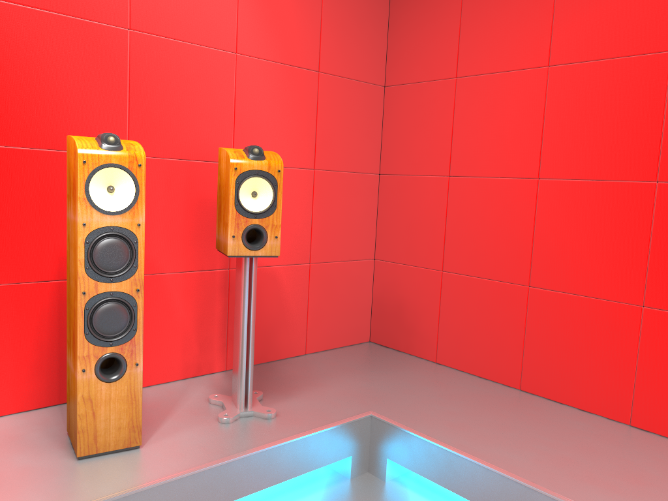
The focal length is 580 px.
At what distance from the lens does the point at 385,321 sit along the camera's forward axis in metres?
3.38

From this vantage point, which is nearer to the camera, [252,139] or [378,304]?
[252,139]

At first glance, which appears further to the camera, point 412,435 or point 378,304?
point 378,304

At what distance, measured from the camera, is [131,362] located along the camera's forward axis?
1914mm

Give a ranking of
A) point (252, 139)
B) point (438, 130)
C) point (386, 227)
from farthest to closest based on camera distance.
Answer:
point (386, 227) → point (438, 130) → point (252, 139)

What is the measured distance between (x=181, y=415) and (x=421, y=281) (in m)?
1.49

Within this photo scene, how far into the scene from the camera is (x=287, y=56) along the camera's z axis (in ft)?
9.32

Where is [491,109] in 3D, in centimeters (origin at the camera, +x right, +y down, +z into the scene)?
(77, -68, 281)

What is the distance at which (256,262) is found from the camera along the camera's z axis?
224 cm

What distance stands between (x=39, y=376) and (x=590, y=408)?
2.27m

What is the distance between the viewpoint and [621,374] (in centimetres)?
240

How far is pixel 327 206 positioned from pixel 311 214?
0.39 ft

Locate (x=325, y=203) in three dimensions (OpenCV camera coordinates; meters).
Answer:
(-0.05, -0.25, 3.12)

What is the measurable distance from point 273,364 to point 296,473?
0.87 metres

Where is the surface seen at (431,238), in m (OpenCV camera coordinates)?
(0.52, -0.06, 3.11)

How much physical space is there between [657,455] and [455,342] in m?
1.09

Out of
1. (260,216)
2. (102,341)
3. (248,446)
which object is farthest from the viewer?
(260,216)

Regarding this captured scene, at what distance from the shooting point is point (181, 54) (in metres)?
2.47

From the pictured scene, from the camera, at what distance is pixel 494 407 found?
2516 millimetres

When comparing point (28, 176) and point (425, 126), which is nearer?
point (28, 176)

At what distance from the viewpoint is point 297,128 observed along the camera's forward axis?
2.93 m

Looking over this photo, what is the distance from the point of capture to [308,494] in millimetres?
2199

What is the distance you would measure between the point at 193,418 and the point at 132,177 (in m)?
0.97
